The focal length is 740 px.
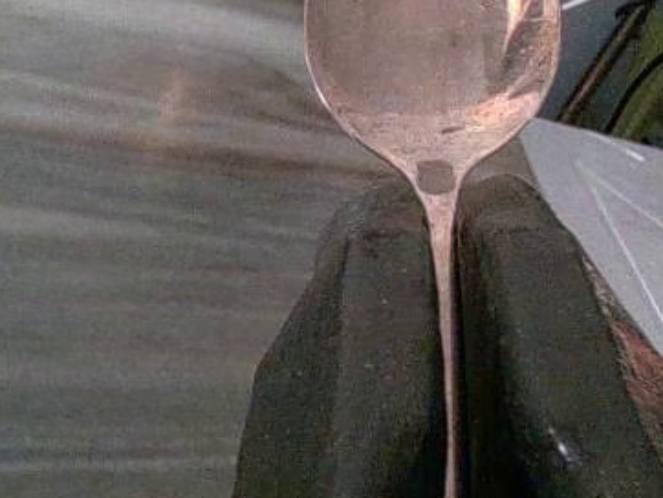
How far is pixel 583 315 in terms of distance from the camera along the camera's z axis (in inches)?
2.62

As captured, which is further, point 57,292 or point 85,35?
point 85,35

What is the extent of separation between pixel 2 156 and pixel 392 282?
0.216 metres

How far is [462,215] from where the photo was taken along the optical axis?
0.091 m

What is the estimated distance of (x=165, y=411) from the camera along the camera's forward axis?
20.1 cm

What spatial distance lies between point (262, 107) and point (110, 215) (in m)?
0.103

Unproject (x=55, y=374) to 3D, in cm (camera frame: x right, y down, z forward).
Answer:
(-7.1, 3.2, 19.9)

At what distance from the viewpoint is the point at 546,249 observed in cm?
7.3

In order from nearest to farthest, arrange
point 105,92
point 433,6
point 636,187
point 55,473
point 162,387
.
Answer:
1. point 433,6
2. point 55,473
3. point 162,387
4. point 105,92
5. point 636,187

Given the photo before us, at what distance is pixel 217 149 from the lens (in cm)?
29.1

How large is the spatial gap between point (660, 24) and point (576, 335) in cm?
67.8

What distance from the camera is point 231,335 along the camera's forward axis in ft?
0.743

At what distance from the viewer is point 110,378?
8.00 inches

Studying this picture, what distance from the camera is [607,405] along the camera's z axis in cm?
6.0

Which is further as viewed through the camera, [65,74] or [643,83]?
[643,83]

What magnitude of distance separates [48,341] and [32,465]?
0.119 ft

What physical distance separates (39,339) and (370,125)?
0.130 metres

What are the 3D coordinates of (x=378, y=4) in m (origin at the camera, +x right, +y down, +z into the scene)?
(0.008, -0.040, 0.117)

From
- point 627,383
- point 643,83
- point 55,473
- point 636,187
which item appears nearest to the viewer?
point 627,383

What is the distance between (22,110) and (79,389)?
123mm

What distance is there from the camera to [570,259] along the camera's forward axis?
0.072 metres

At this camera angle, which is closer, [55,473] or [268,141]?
[55,473]

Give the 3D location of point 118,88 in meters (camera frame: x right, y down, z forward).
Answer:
(-0.088, -0.066, 0.301)
